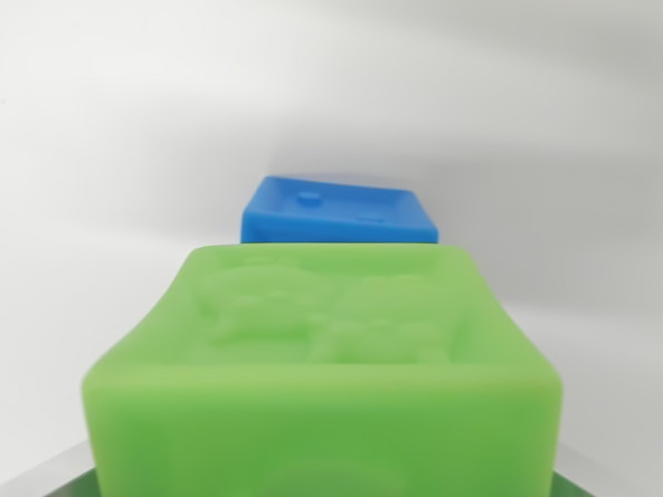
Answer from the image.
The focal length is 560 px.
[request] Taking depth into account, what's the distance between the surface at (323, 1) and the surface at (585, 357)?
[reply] 16.1 cm.
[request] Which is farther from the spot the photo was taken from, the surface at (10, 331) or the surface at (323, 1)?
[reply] The surface at (10, 331).
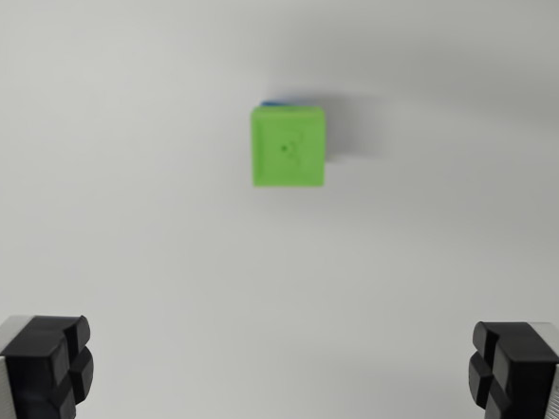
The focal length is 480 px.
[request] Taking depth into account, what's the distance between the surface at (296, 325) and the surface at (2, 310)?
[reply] 31.1 cm.
